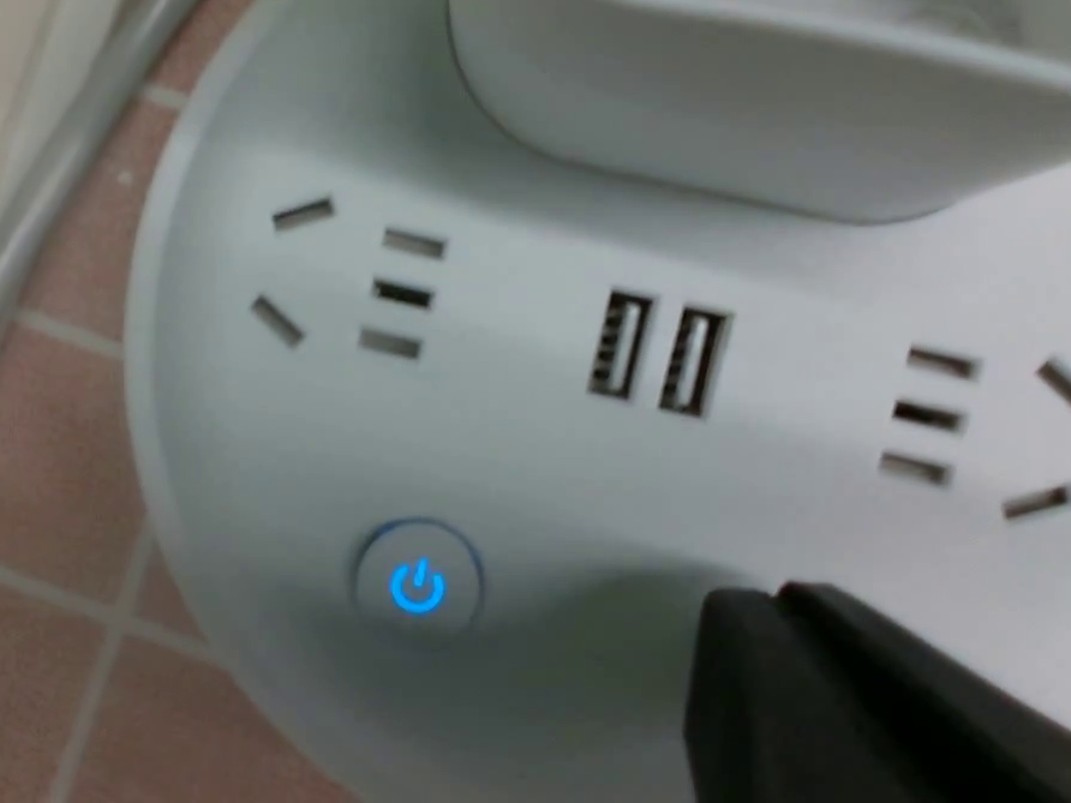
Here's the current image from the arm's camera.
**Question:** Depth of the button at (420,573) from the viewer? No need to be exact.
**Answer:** 13 cm

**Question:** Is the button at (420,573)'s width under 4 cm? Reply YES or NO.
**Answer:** YES

